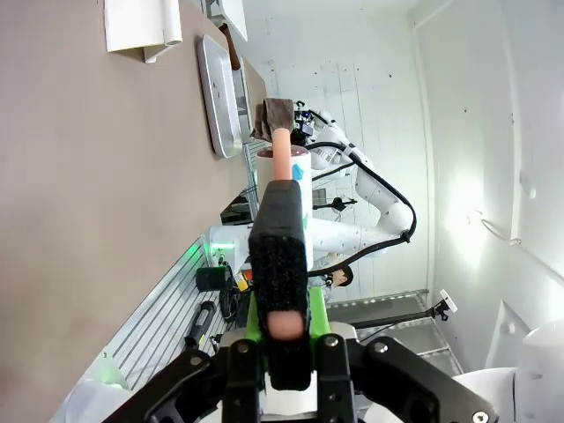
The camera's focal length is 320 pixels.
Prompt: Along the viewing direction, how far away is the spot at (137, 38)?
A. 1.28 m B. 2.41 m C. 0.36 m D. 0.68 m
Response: C.

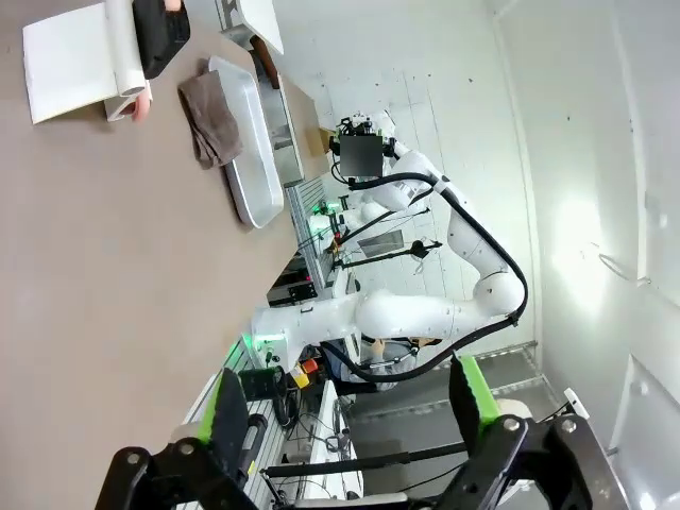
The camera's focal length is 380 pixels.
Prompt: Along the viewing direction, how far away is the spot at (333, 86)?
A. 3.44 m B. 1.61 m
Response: A.

